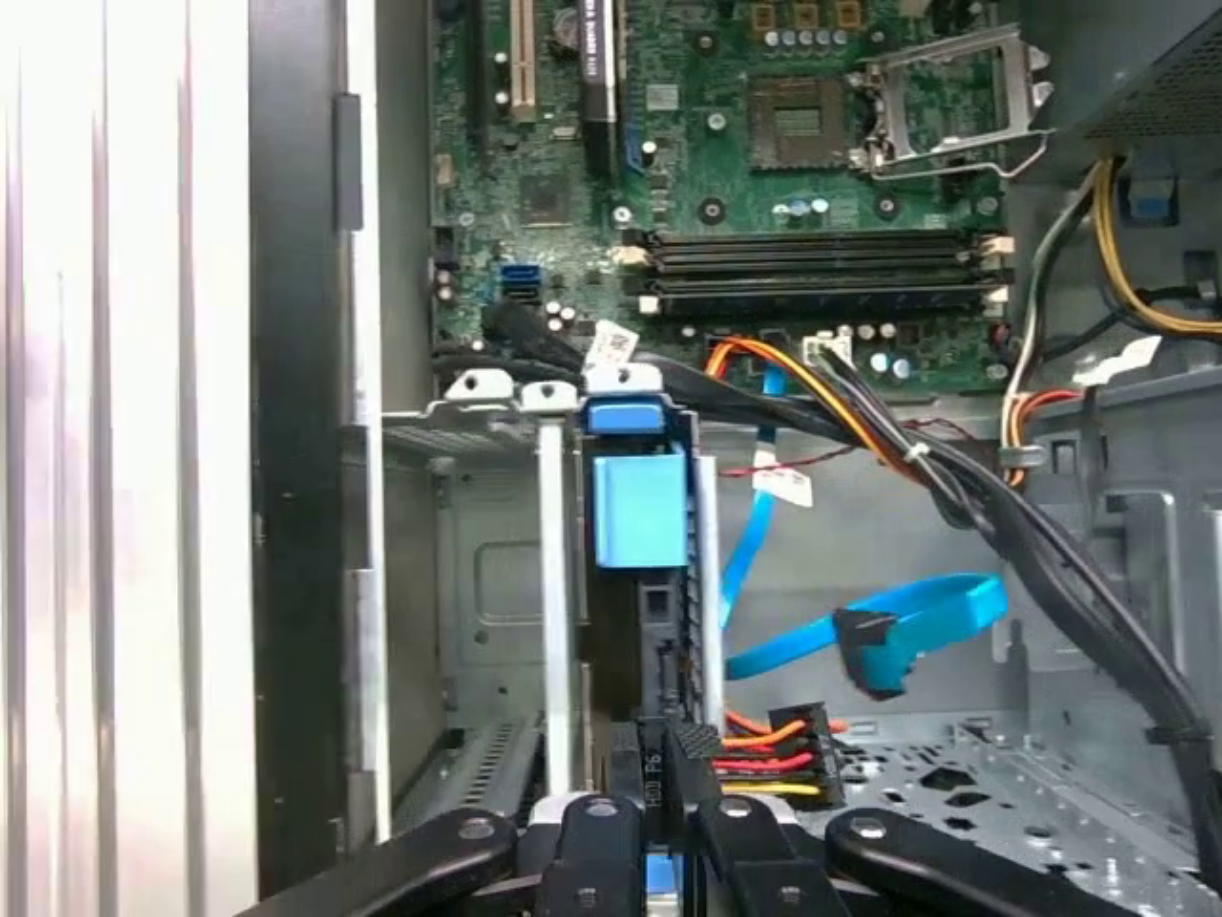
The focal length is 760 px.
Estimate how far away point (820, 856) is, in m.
0.11
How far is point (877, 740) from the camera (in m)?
0.33
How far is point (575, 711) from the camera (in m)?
0.18
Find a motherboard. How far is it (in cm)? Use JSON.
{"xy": [652, 163], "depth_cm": 32.3}
